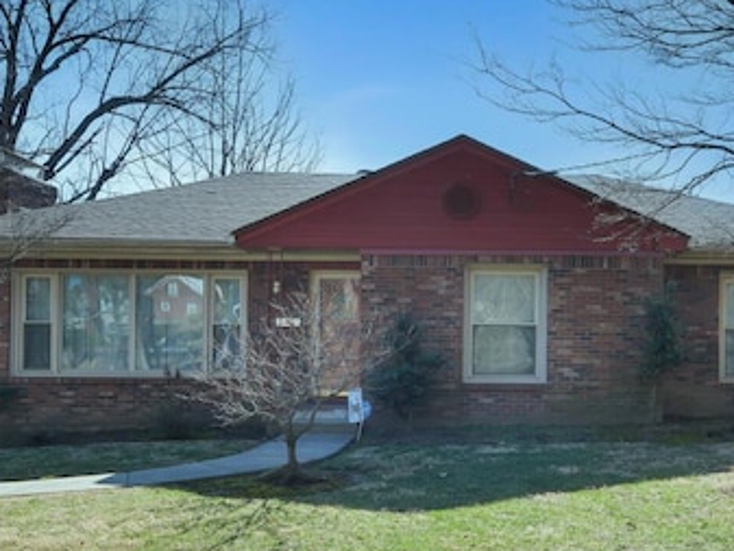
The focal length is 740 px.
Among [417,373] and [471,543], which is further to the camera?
[417,373]

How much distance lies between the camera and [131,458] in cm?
925

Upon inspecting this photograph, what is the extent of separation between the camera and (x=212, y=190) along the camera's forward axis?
15436 mm

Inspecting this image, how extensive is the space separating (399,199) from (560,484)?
5850mm

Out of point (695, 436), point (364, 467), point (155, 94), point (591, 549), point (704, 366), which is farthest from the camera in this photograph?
point (155, 94)

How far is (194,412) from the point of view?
1193cm

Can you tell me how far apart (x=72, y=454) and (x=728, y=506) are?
7.84 meters

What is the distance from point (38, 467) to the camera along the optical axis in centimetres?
891

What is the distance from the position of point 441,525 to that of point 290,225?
22.9ft

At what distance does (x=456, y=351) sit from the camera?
1130cm

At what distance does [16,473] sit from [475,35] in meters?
6.69

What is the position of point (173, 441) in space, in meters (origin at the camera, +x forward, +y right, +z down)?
(11.00, -2.74, 2.41)

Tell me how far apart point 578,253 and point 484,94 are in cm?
495

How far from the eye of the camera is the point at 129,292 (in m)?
12.7

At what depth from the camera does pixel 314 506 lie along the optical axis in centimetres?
627

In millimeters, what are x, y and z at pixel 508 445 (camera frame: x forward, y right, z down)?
(9356, 1847, 2205)

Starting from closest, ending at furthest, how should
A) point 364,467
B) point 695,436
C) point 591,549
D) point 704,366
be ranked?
point 591,549
point 364,467
point 695,436
point 704,366

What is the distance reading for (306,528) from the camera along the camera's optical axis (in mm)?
5551

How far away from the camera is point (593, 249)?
11.1 metres

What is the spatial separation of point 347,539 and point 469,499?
1535 mm

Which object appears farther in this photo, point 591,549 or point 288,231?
point 288,231

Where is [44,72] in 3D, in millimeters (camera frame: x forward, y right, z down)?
(27483, -10614, -6668)

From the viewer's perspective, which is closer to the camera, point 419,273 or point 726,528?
point 726,528
